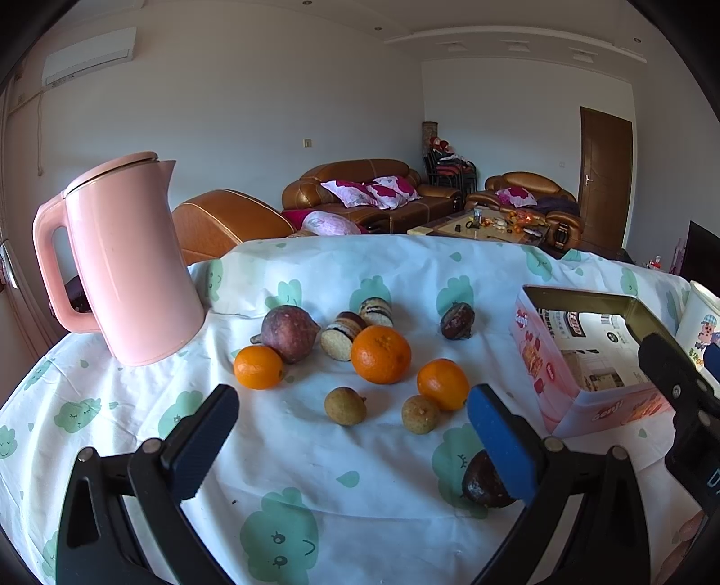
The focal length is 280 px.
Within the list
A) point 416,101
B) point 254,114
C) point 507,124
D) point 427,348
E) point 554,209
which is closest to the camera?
point 427,348

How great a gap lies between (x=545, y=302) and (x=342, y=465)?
10.28 inches

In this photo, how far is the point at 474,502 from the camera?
0.390 ft

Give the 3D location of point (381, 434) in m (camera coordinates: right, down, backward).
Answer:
(0.020, 0.086, -0.172)

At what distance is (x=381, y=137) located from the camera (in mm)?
3209

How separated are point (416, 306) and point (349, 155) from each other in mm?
3227

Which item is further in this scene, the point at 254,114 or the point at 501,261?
the point at 254,114

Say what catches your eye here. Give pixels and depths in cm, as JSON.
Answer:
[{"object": "counter", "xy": [314, 472], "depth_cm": 14.8}]

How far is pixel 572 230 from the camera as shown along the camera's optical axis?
7.655ft

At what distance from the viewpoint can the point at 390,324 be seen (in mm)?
250

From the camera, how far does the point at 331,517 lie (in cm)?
12.1

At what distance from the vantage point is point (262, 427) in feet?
0.58

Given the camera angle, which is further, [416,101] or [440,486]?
[416,101]

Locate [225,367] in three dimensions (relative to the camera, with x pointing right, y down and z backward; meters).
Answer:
(-0.113, 0.053, -0.223)

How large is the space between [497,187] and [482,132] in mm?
1043

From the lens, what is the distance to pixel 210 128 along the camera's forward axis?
1709 millimetres

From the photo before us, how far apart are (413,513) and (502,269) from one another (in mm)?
259

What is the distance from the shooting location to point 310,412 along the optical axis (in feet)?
0.63
